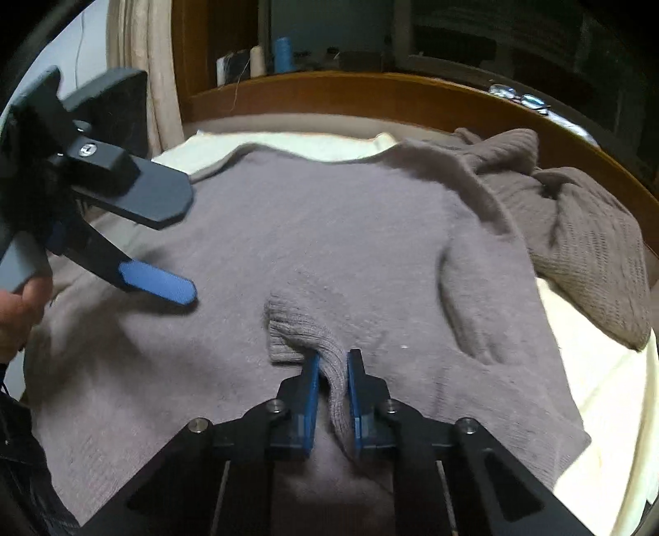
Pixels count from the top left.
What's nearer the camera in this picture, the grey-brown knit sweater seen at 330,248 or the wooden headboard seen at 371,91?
Of the grey-brown knit sweater seen at 330,248 and the wooden headboard seen at 371,91, the shallower in depth is the grey-brown knit sweater.

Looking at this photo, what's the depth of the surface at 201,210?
The distance from the camera to the surface at 201,210 is 25.0 cm.

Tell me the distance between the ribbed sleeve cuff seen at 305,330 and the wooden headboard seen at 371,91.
The Euclidean distance from the ribbed sleeve cuff seen at 305,330 to the wooden headboard seen at 371,91 measures 50.8 cm.

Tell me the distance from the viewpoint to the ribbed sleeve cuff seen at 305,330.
The distance between the lens and the ribbed sleeve cuff seen at 305,330 is 12.7 cm.

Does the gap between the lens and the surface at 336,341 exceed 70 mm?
Yes.

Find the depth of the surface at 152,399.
The camera is separated from the surface at 152,399 by 11.0 cm.

